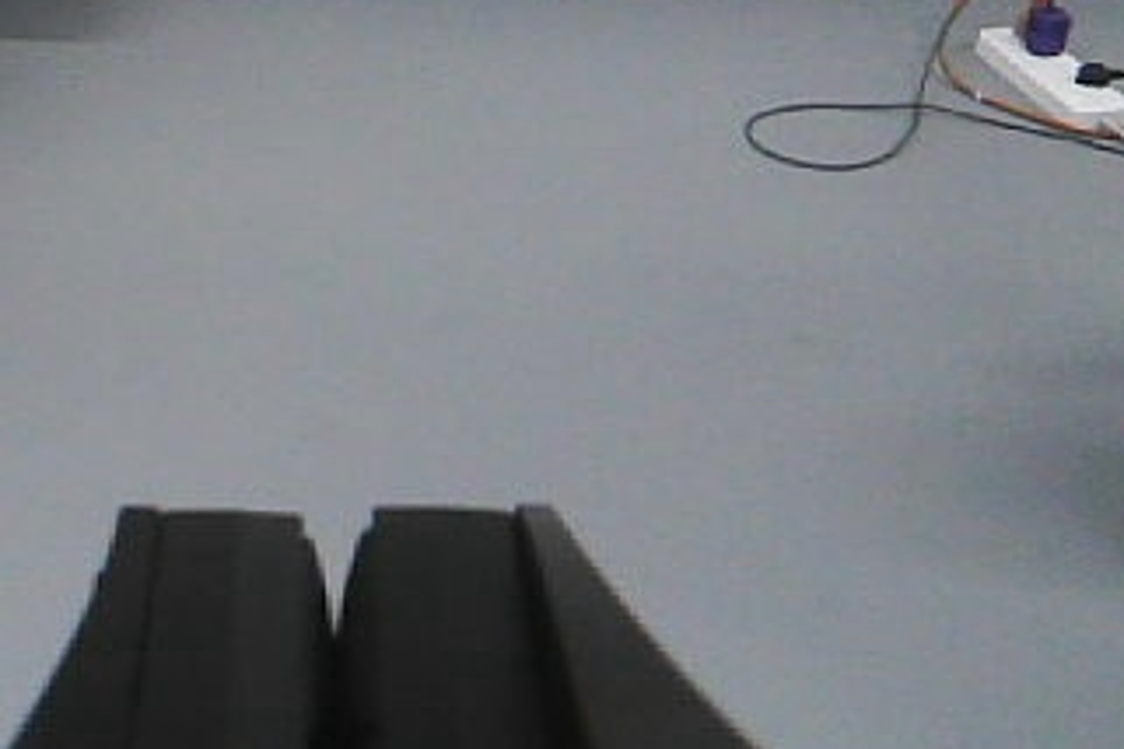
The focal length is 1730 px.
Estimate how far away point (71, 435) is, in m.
1.54
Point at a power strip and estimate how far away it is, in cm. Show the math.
Position in the image: (1048, 89)
Edges: (982, 36), (1121, 124)
Size in the image = sqrt((1121 - 982)^2 + (124 - 36)^2) = 165 px
Physical size: about 20.9 cm
Distance = focal length * physical size / size in the image = 1730 * 20.9 / 165 = 219.1 cm
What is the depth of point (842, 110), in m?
2.07
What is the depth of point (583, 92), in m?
2.10
